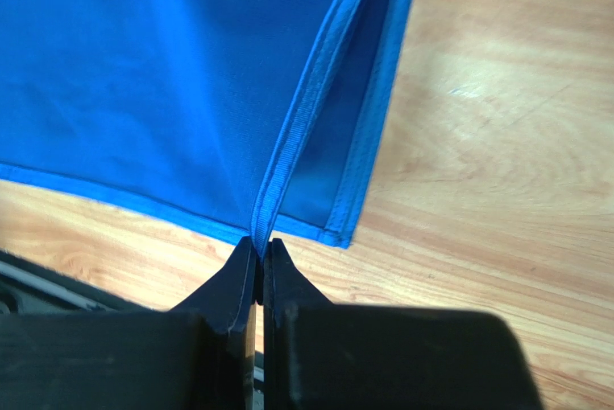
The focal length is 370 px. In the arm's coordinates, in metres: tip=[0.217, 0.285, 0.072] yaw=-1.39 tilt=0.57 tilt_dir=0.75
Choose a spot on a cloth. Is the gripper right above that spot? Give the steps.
Cloth: pixel (186, 110)
Where the gripper would land: (290, 198)
Error right in the picture: about -0.058 m
Error up in the picture: about 0.044 m
Picture right, in the arm's axes = (cos(yaw), sin(yaw)) = (cos(-1.39), sin(-1.39)) = (0.180, -0.984)
Picture up, in the arm's axes = (-sin(yaw), cos(yaw)) = (0.984, 0.180)
Move = error right * picture right + error up * picture up = -0.058 * (0.180, -0.984) + 0.044 * (0.984, 0.180) = (0.033, 0.065) m
New position = tip + move = (0.217, 0.285) + (0.033, 0.065) = (0.250, 0.350) m
Distance to move = sqrt(0.033^2 + 0.065^2) = 0.073 m
Lined up (within 0.02 m)? 0.073 >= 0.02, so no
